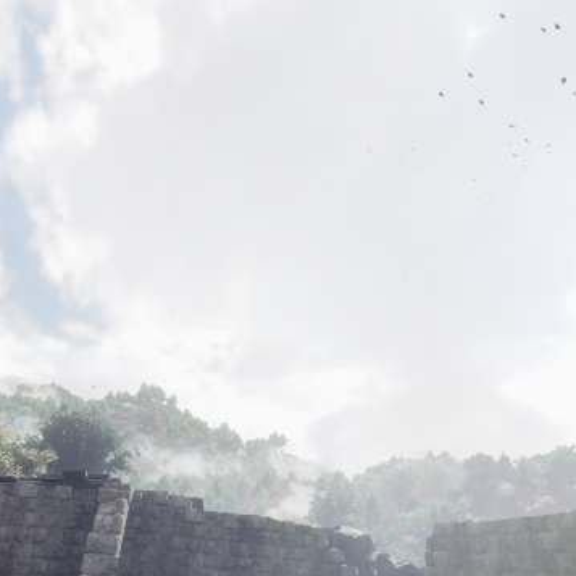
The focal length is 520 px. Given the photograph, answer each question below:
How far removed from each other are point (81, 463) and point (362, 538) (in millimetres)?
27649

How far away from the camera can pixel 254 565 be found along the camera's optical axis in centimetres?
1538

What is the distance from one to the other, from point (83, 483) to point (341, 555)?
341 inches

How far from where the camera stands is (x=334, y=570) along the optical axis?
1603 cm

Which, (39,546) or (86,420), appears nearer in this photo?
(39,546)

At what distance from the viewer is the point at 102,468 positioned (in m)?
40.3

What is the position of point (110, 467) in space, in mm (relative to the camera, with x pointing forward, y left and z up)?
(40840, 14885, -15277)

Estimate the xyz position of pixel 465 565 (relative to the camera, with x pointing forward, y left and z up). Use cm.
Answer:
(1337, -467, -750)

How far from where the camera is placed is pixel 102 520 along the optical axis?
11.3 metres

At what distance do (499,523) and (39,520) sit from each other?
1269 centimetres

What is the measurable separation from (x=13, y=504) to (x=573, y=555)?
14471 mm

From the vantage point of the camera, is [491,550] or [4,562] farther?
[4,562]

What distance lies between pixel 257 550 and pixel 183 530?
2463mm

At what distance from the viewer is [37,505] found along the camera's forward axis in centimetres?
1438

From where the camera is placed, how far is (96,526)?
11.1 meters

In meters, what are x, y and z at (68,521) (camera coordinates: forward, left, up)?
(14.41, 6.59, -7.11)

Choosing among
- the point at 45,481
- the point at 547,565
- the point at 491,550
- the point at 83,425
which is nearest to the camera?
the point at 547,565

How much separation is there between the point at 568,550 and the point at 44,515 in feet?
44.7

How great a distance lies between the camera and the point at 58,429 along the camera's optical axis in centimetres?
3853

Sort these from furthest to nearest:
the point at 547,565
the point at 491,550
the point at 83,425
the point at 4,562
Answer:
the point at 83,425 > the point at 4,562 > the point at 491,550 > the point at 547,565

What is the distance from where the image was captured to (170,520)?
15259 millimetres

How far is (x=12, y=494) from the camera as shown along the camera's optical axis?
1432 centimetres

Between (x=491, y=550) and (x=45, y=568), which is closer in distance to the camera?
(x=491, y=550)
